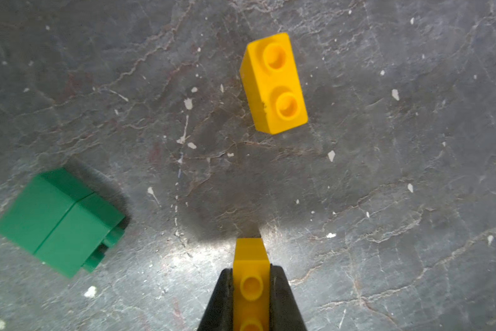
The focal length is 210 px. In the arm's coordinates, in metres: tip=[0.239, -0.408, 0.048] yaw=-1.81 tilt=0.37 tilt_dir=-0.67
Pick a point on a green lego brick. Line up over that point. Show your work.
Green lego brick: pixel (53, 192)
Spot straight below the gripper: (251, 282)
Gap right in the image ≈ -0.086 m
Gap up in the image ≈ 0.038 m
Image right, in the arm's axes = (cos(yaw), sin(yaw)) = (cos(-1.81), sin(-1.81)) = (-0.237, -0.972)
Image up, in the arm's axes = (-sin(yaw), cos(yaw)) = (0.972, -0.237)
Move = gap right * image right + gap up * image up = -0.086 * (-0.237, -0.972) + 0.038 * (0.972, -0.237) = (0.057, 0.075) m
Goal = tip + move = (0.239, -0.408) + (0.057, 0.075) = (0.296, -0.333) m
Distance to move = sqrt(0.057^2 + 0.075^2) = 0.094 m
Lined up already (within 0.02 m)? 0.094 >= 0.02, so no
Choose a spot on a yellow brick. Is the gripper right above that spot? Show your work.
Yellow brick: pixel (267, 70)
Spot straight below the gripper: (251, 282)
Gap right in the image ≈ 0.004 m
Gap up in the image ≈ 0.082 m
Image right, in the arm's axes = (cos(yaw), sin(yaw)) = (cos(-1.81), sin(-1.81)) = (-0.237, -0.972)
Image up, in the arm's axes = (-sin(yaw), cos(yaw)) = (0.972, -0.237)
Move = gap right * image right + gap up * image up = 0.004 * (-0.237, -0.972) + 0.082 * (0.972, -0.237) = (0.079, -0.023) m
Goal = tip + move = (0.239, -0.408) + (0.079, -0.023) = (0.318, -0.431) m
Distance to move = sqrt(0.079^2 + (-0.023)^2) = 0.082 m
Lined up (within 0.02 m)? 0.082 >= 0.02, so no
